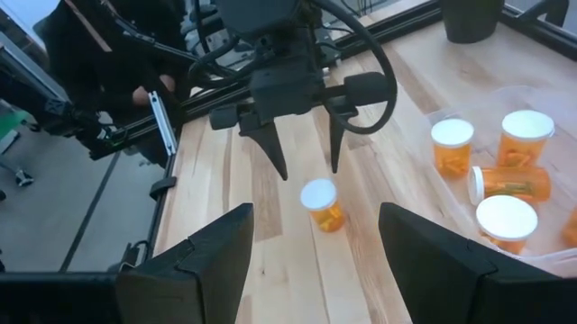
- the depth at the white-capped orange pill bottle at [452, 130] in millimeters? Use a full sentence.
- Relative to the camera, the white-capped orange pill bottle at [452, 130] sits at a depth of 347 mm.
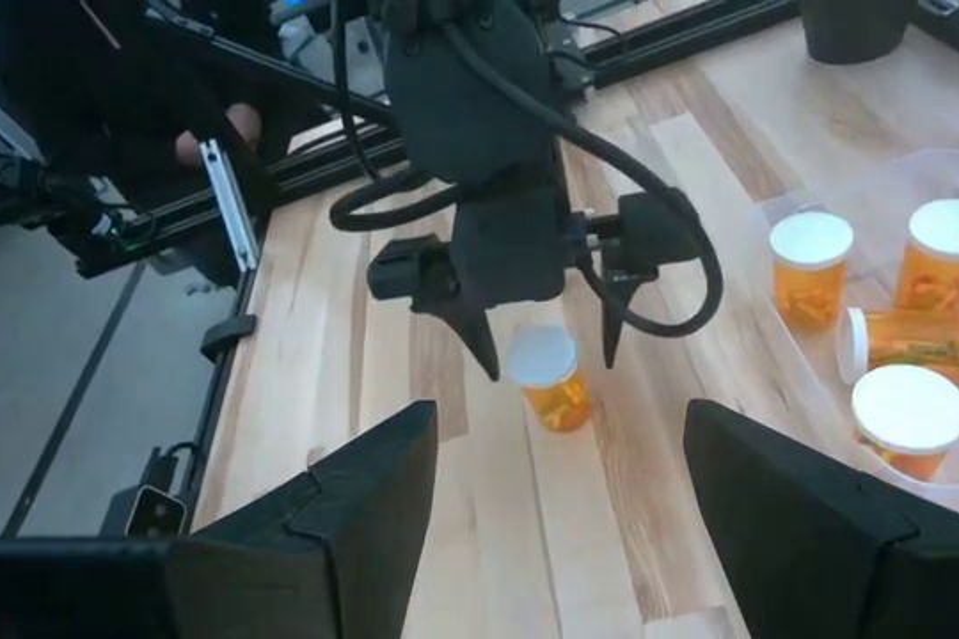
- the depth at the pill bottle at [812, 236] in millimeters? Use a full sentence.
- Relative to the camera, the pill bottle at [812, 236] sits at a depth of 343 mm.
